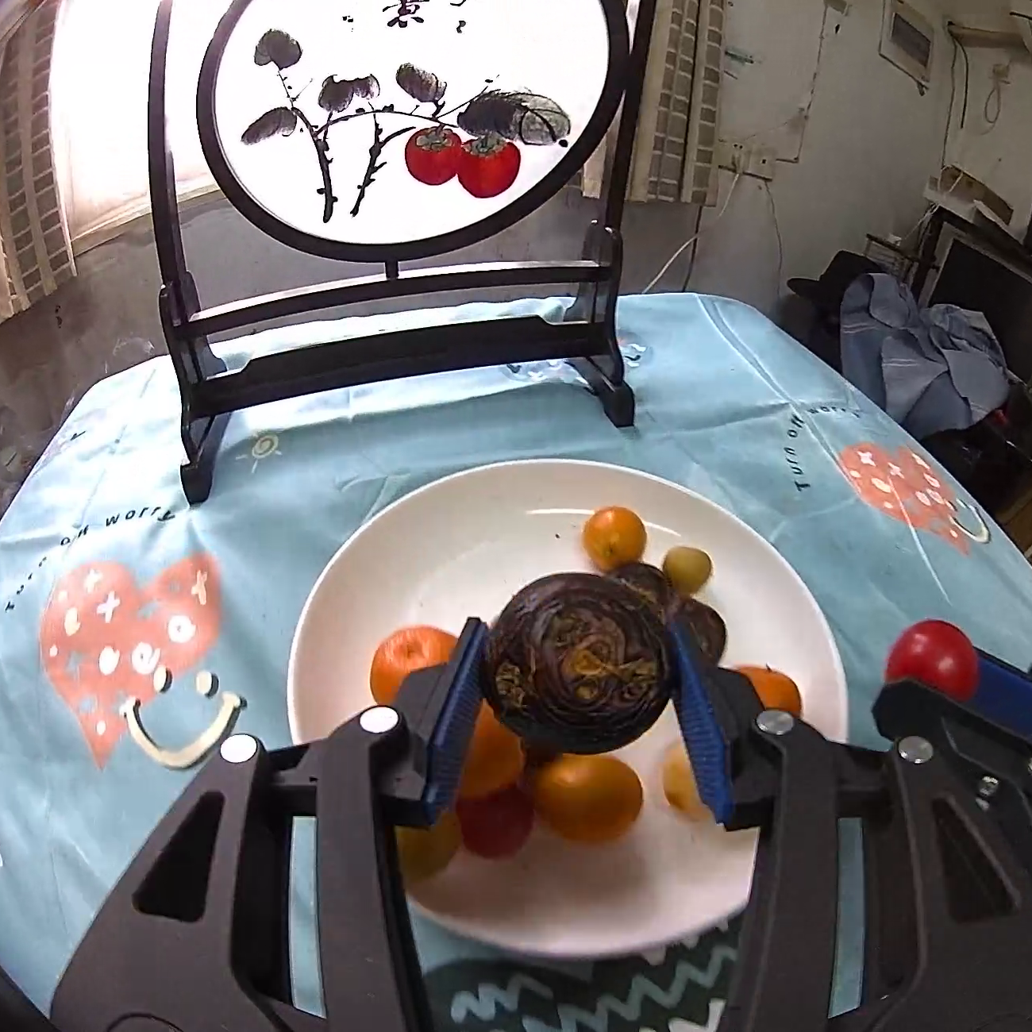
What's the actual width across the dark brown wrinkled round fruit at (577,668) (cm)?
4.3 centimetres
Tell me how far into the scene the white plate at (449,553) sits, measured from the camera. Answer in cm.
26.1 centimetres
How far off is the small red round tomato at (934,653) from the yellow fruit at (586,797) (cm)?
12.3 centimetres
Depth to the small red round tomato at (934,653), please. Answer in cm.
9.3 centimetres
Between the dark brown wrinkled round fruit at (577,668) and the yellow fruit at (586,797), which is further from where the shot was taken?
The yellow fruit
